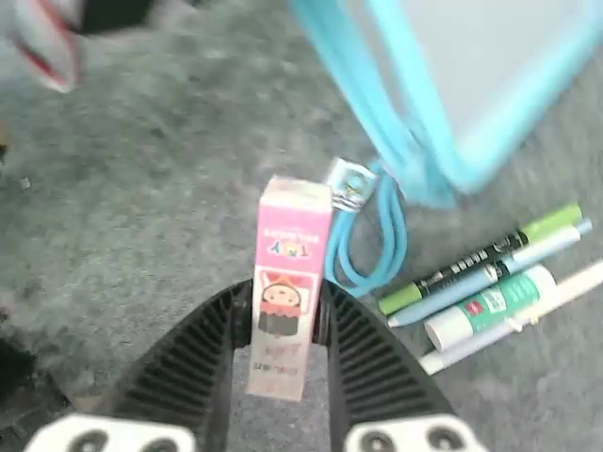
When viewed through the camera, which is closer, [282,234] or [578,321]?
[282,234]

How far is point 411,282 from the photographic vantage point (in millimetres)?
262

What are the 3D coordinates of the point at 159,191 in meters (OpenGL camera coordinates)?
(-0.083, 0.019, -0.234)

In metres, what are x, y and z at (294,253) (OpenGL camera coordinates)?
(-0.004, -0.007, -0.109)

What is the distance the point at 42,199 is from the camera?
22.5 centimetres

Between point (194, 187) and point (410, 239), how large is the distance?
0.431ft

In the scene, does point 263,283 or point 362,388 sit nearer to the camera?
point 362,388

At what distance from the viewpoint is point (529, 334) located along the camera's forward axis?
28.0cm

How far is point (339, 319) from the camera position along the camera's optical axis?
11.1 centimetres

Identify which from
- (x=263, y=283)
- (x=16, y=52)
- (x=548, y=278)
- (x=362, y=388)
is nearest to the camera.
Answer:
(x=362, y=388)

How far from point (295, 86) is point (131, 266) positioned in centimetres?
13.6

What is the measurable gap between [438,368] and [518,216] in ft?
0.358

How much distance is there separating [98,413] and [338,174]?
0.194 m

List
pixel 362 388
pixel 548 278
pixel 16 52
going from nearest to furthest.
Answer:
pixel 362 388, pixel 16 52, pixel 548 278

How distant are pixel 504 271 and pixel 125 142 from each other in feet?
0.768

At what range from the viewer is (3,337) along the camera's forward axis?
227 mm

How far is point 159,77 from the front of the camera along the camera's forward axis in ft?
0.751

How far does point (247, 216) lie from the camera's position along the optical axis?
24.3cm

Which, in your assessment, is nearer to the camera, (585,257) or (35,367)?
(35,367)

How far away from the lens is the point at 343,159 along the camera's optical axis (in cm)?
24.9

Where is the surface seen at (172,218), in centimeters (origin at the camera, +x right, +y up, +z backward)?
(-7.7, 0.4, -23.7)

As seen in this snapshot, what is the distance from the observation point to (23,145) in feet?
0.726

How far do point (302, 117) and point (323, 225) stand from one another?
150 mm
